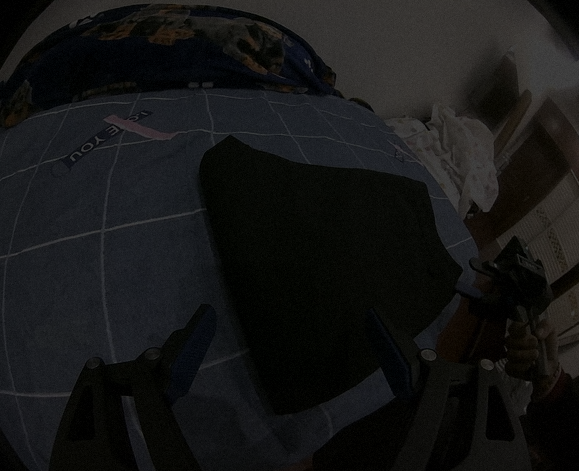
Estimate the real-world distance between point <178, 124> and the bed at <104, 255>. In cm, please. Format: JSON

{"result_cm": 19.3}

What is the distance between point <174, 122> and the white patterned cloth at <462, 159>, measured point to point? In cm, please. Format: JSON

{"result_cm": 107.9}

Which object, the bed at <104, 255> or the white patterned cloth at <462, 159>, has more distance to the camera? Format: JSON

{"result": "white patterned cloth"}

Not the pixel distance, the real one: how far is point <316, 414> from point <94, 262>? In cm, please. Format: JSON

{"result_cm": 20.3}

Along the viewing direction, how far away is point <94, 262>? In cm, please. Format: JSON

{"result_cm": 12.5}

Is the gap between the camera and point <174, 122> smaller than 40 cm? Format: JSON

{"result": true}

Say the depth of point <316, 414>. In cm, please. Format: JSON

{"result_cm": 12.6}

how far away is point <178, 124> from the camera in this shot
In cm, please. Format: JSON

{"result_cm": 24.3}

